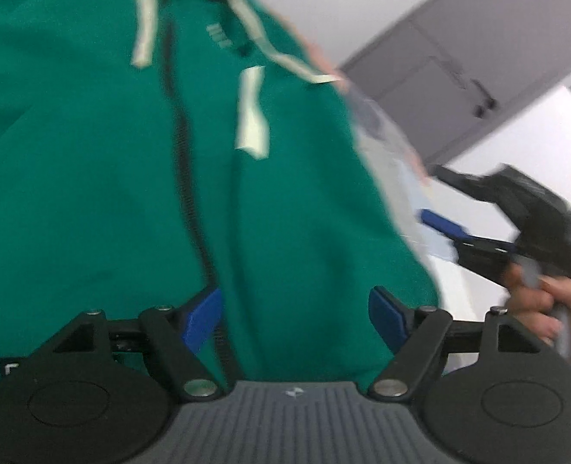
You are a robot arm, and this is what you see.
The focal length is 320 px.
The spot at [163, 49] sits 24.4 cm from the camera.
The camera depth at the spot at [423, 381] is 6.6 cm.
The estimated depth of the spot at [201, 151] from the camera is 22.7 cm.
In camera coordinates, the spot at [406, 359] has a depth of 7.1 cm.
The distance between the lens and the spot at [426, 69] is 135.0 cm.
Seen from the camera, the spot at [396, 145] lies at a depth of 75.3 cm.
